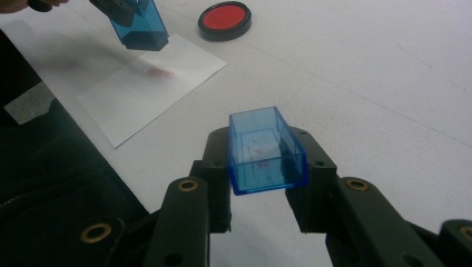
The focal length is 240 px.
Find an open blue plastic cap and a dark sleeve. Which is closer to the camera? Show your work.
Open blue plastic cap: pixel (266, 151), depth ≈ 8.8 cm
Dark sleeve: pixel (50, 184), depth ≈ 21.9 cm
Depths: 8.8 < 21.9
Closer to the camera: open blue plastic cap
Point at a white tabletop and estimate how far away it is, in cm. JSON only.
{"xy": [361, 83], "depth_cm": 23.2}
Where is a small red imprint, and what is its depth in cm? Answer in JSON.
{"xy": [161, 71], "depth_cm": 28.5}
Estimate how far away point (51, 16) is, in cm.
40.6
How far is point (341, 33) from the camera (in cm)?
27.6
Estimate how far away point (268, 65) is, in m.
0.265
